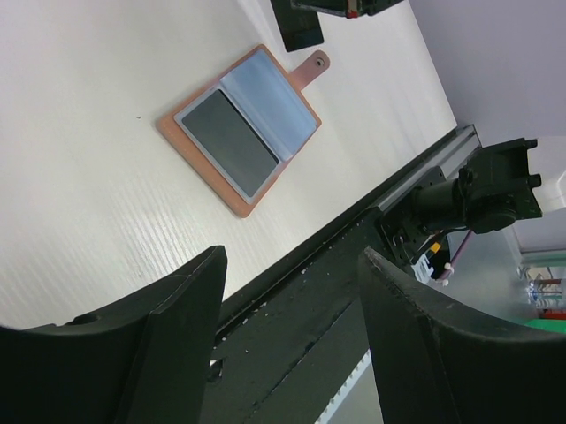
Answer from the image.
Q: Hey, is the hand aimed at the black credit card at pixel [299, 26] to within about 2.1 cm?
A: Yes
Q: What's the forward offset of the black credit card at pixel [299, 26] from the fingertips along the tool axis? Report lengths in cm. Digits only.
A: 25.9
